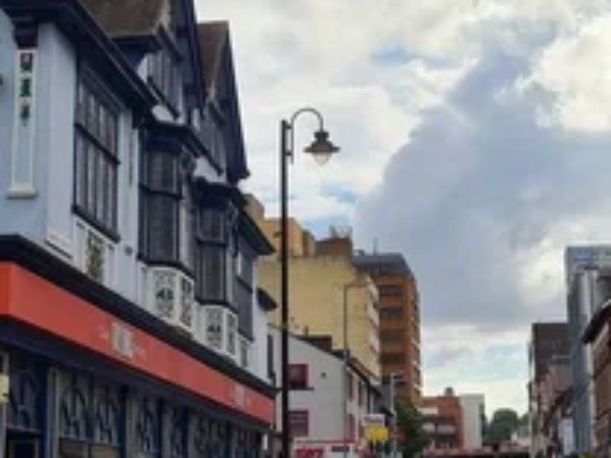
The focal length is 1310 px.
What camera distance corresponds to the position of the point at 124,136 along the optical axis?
24.0 m

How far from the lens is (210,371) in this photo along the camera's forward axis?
92.7ft

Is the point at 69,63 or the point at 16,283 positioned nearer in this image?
the point at 16,283

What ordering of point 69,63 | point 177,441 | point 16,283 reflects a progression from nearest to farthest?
point 16,283
point 69,63
point 177,441

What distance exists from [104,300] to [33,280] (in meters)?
2.90

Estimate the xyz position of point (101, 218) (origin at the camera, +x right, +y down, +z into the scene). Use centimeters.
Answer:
(-347, -18, 2232)

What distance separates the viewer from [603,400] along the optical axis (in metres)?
72.5

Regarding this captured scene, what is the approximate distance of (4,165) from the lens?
19415mm

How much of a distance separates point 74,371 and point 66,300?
1.83m

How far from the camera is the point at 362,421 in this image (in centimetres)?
7042

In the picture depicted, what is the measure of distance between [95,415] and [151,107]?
620cm

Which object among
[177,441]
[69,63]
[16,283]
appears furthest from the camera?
[177,441]

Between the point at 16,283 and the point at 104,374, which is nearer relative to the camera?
the point at 16,283

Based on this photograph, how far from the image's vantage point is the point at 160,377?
24.1 metres

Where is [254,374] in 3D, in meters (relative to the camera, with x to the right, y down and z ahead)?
(-1.33, 3.76, 34.28)

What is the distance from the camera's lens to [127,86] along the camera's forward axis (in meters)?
23.3

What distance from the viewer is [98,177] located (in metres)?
22.2

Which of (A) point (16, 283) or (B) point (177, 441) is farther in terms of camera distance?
(B) point (177, 441)

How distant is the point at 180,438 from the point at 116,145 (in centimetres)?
729

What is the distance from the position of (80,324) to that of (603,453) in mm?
56595

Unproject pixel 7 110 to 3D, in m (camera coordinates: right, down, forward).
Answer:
(-4.47, -1.78, 19.63)

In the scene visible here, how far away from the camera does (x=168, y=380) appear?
24748 millimetres

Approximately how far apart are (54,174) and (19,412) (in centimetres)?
362
